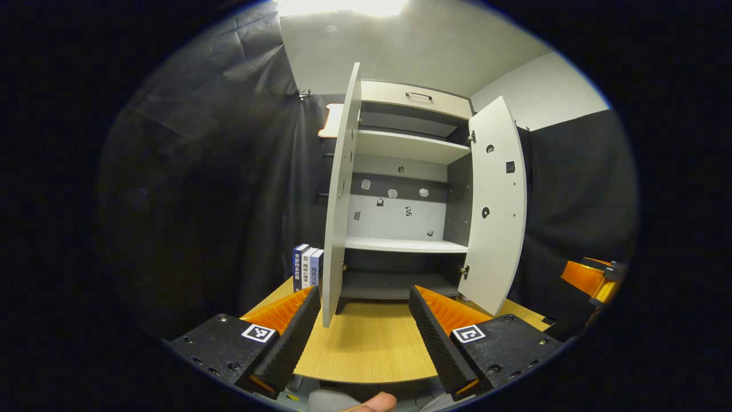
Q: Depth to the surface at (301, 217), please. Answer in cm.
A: Approximately 103.0 cm.
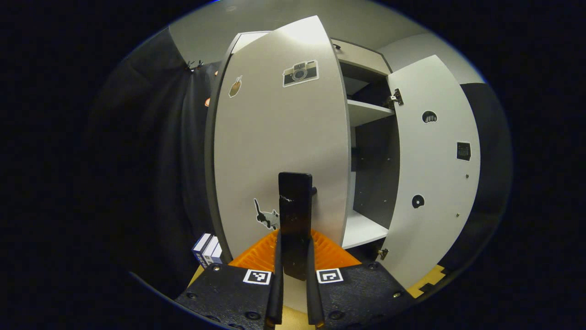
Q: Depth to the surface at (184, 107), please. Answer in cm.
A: Approximately 60.4 cm.
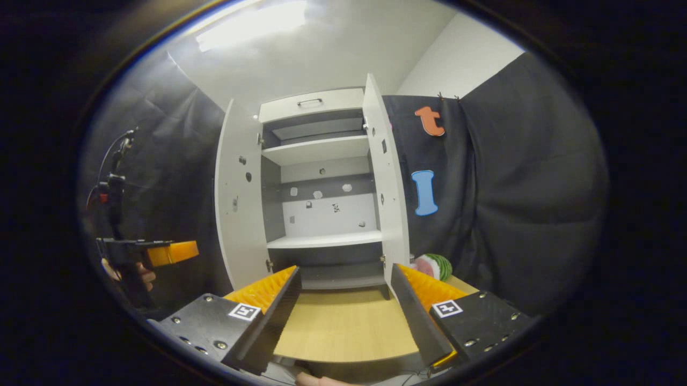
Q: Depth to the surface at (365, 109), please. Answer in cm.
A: Approximately 25.0 cm.
